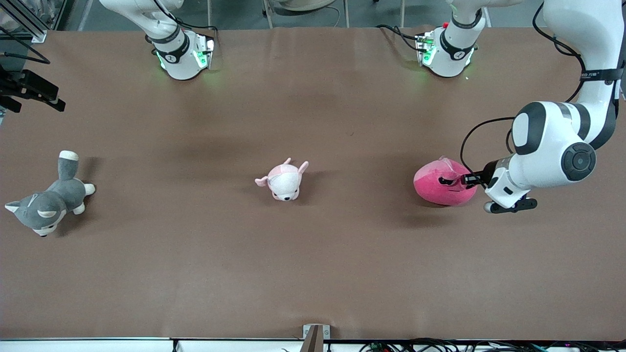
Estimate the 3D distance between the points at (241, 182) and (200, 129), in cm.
27.1
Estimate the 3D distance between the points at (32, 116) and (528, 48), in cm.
199.2
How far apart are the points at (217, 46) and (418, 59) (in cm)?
83.2
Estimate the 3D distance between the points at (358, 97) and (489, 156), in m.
0.52
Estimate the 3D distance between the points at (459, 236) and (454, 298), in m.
0.20
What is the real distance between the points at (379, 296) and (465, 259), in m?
0.30
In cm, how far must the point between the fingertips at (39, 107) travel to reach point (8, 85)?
10.0
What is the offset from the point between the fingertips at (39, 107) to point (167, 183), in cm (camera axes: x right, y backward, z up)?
3.1, -49.5, -16.5
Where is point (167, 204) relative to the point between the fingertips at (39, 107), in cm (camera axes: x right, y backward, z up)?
4.7, -46.6, -23.5
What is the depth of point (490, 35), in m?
1.35
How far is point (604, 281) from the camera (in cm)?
99.6
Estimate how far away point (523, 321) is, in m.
0.96
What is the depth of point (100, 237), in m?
1.07
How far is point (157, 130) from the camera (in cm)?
121.5
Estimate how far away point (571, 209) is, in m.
1.08
